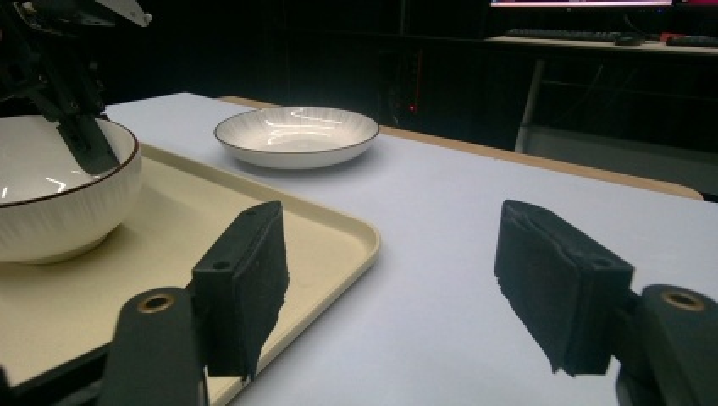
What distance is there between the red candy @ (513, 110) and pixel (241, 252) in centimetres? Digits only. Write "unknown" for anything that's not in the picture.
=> unknown
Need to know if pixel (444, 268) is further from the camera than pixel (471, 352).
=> yes
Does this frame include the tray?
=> yes
